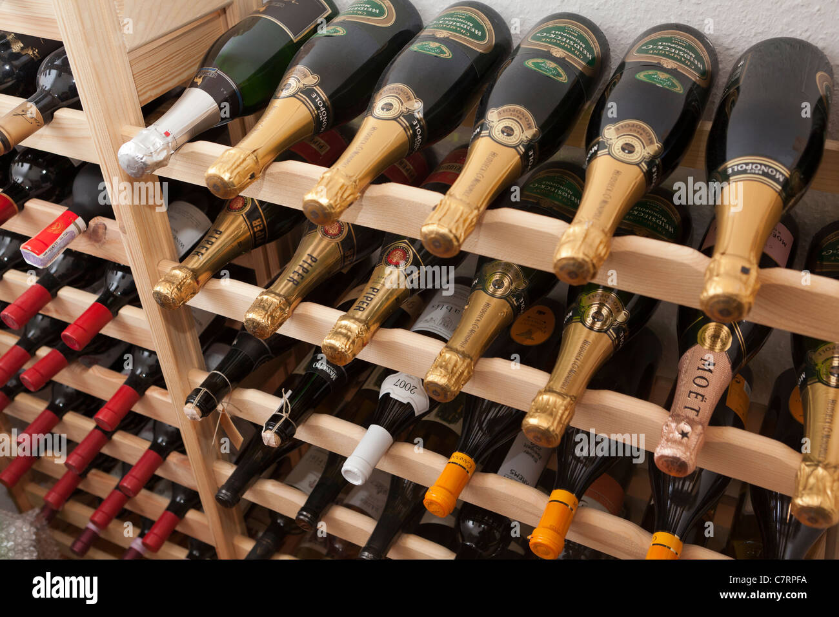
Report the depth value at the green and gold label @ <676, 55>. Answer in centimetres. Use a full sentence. The green and gold label @ <676, 55> is at a depth of 80.6 centimetres.
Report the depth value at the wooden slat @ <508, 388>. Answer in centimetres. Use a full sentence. The wooden slat @ <508, 388> is at a depth of 80.6 centimetres.
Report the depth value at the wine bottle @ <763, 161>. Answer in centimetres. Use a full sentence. The wine bottle @ <763, 161> is at a depth of 70.3 centimetres.
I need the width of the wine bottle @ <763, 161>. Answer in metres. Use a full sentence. To grasp the wine bottle @ <763, 161>, the gripper must open about 0.095 metres.
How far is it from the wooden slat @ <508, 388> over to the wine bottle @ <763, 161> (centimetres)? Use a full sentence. distance from the wooden slat @ <508, 388> to the wine bottle @ <763, 161> is roughly 30.4 centimetres
